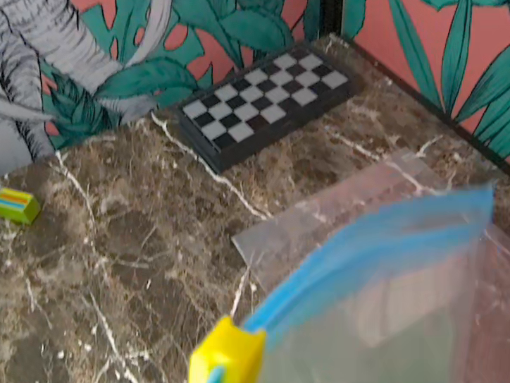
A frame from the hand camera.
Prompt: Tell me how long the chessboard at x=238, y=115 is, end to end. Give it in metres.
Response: 0.251 metres.

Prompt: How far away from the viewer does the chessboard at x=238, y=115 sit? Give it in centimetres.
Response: 67.8 centimetres.

